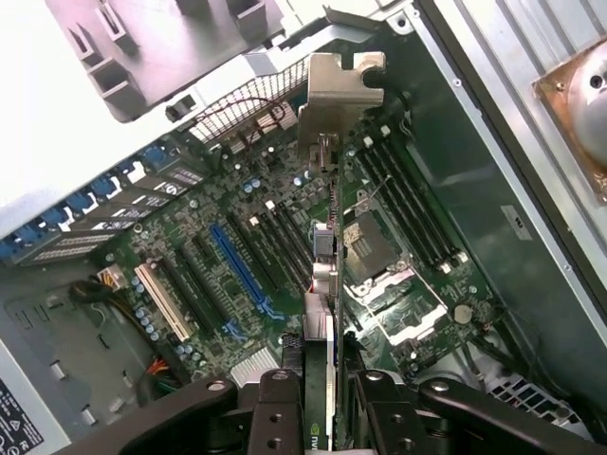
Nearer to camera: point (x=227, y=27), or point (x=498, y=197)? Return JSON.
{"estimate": "point (x=498, y=197)"}

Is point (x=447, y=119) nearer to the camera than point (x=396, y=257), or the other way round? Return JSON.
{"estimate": "point (x=447, y=119)"}

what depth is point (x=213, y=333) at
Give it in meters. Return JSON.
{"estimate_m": 0.379}

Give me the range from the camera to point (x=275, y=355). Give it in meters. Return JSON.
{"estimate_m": 0.381}

